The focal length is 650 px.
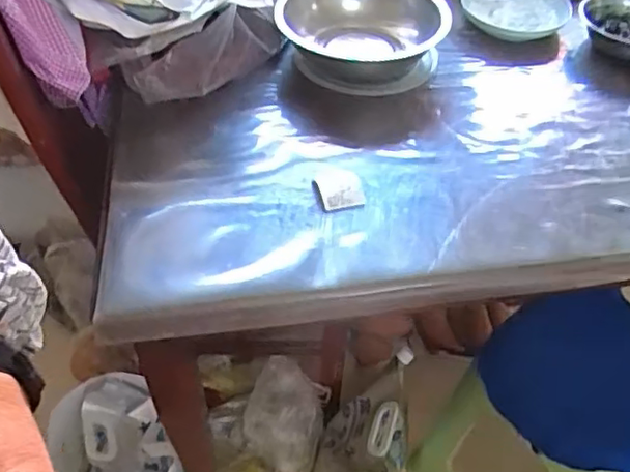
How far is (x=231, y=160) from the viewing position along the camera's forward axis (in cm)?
93.7

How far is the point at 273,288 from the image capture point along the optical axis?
2.544 ft

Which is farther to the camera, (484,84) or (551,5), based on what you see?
(551,5)

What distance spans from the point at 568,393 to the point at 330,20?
73.8 cm

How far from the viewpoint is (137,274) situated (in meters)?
0.780

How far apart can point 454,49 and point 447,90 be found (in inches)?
5.60

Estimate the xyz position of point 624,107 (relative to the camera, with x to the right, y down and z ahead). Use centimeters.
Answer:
(50.2, -21.0, 104.5)

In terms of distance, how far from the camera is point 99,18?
928mm

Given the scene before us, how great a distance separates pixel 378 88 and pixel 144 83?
36.4cm

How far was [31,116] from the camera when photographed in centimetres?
83.8

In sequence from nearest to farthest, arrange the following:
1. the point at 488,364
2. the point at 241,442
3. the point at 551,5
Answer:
the point at 488,364, the point at 551,5, the point at 241,442

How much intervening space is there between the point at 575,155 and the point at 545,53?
0.264m

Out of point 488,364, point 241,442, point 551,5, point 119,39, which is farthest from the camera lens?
point 241,442

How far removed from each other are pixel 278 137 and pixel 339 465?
62.8 cm

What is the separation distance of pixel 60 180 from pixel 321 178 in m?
0.368

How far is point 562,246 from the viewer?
2.623ft

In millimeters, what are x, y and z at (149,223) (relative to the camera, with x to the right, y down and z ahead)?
(-217, -18, 855)

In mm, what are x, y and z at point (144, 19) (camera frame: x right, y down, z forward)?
(-250, -319, 945)

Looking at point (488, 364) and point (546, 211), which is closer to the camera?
point (546, 211)

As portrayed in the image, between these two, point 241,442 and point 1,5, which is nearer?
point 1,5

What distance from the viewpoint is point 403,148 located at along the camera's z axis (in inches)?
37.28

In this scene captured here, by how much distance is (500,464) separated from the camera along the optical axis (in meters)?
1.454

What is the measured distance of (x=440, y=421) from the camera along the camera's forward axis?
1.350 m
